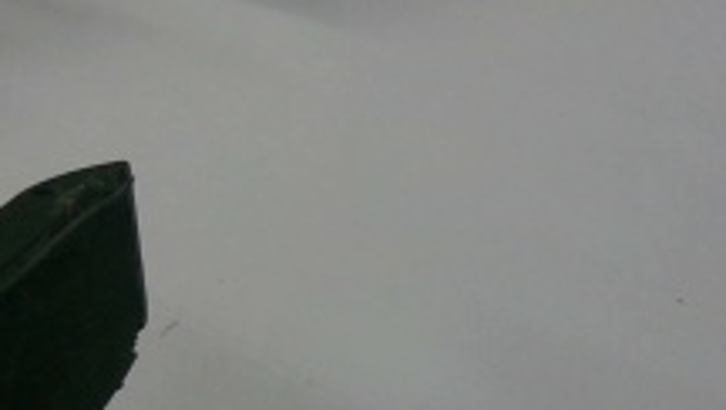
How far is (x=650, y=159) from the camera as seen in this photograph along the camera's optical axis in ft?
0.807

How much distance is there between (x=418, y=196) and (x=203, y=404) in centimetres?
9.1

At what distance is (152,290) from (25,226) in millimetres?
144

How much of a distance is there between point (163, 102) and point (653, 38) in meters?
0.199

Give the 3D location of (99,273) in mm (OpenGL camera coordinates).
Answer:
(-28, -7, -82)

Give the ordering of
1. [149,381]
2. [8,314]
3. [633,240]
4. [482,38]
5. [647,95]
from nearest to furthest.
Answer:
[8,314], [149,381], [633,240], [647,95], [482,38]

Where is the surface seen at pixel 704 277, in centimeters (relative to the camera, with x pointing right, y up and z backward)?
(10.1, -2.1, -21.2)

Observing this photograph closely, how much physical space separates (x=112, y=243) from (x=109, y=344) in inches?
0.45

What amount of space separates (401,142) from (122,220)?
0.175 metres

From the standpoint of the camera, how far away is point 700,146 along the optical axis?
25.0 centimetres

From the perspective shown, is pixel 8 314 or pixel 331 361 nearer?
pixel 8 314

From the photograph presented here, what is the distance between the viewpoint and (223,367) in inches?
7.75

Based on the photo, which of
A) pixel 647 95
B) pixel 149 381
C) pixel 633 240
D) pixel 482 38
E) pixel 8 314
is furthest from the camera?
pixel 482 38

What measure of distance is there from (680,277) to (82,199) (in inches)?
7.16

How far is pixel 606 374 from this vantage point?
192 mm

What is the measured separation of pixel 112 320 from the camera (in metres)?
0.086

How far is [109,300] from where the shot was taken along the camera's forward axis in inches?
3.33

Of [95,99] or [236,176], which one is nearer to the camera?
[236,176]

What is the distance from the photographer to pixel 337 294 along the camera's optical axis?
211 mm

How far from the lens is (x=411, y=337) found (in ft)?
0.660

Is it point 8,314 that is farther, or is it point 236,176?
point 236,176

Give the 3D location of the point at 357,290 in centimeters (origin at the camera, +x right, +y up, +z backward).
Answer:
(-0.1, -2.4, -21.3)

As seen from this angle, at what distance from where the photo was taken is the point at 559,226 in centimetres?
22.7
